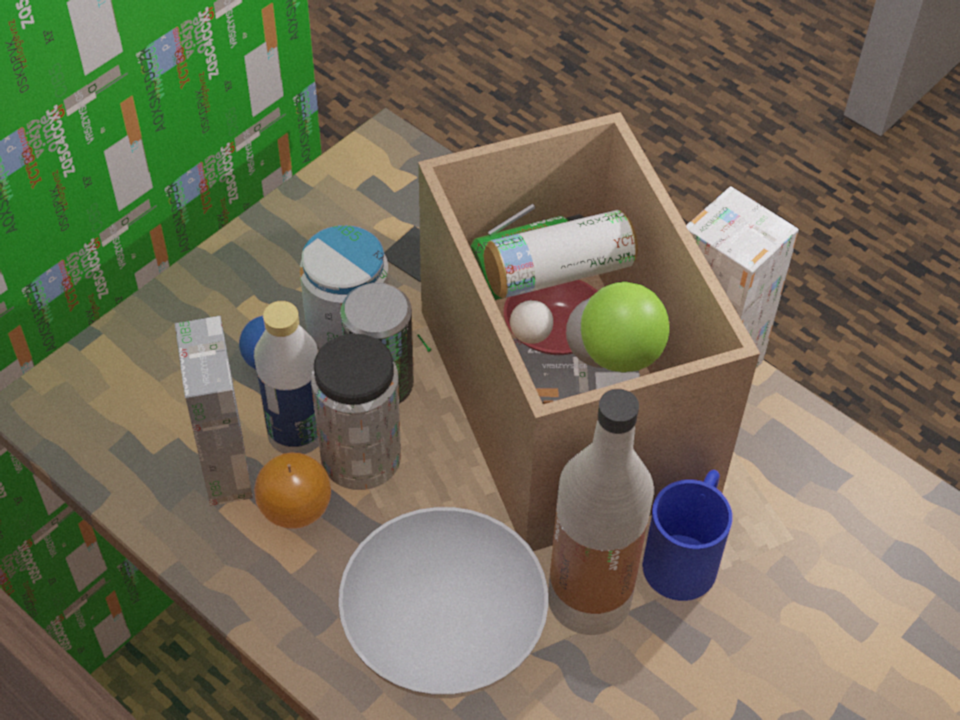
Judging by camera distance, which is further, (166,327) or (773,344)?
(773,344)

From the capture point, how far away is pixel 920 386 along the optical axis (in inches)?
102.91

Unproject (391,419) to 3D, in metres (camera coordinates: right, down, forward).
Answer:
(-0.080, 0.053, 1.400)

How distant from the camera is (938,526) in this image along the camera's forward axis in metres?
1.46

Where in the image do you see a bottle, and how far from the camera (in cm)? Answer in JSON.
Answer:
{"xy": [287, 380], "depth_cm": 139.3}

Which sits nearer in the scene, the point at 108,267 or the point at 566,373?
the point at 566,373

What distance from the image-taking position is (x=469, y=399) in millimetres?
1484

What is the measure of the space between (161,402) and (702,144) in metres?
1.66

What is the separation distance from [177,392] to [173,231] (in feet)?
1.15

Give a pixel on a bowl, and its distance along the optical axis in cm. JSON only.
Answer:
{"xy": [443, 602], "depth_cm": 139.5}

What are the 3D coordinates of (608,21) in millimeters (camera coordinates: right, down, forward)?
(260, -684, 3149)

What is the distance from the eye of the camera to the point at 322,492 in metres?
1.41

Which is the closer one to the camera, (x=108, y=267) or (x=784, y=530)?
(x=784, y=530)

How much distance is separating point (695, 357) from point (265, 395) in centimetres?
39.4

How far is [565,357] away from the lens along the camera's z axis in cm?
147.5

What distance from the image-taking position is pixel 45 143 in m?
1.58

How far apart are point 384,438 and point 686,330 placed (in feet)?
0.96

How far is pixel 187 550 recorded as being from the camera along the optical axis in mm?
1427

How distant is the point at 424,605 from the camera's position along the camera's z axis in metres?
1.39
